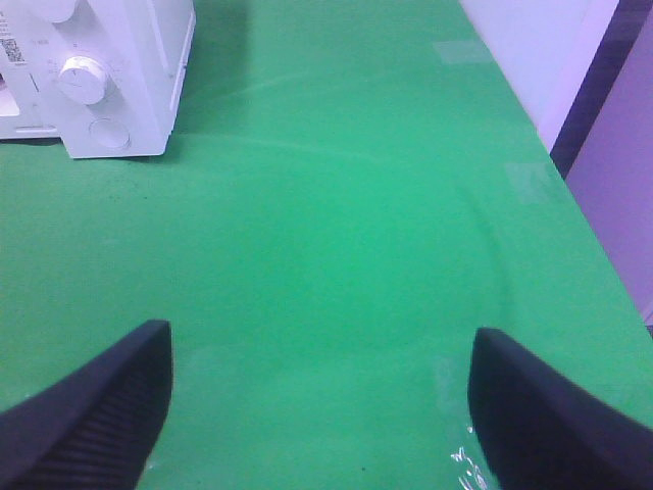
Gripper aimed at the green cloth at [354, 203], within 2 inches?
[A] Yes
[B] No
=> B
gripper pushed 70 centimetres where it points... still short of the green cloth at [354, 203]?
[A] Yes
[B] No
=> B
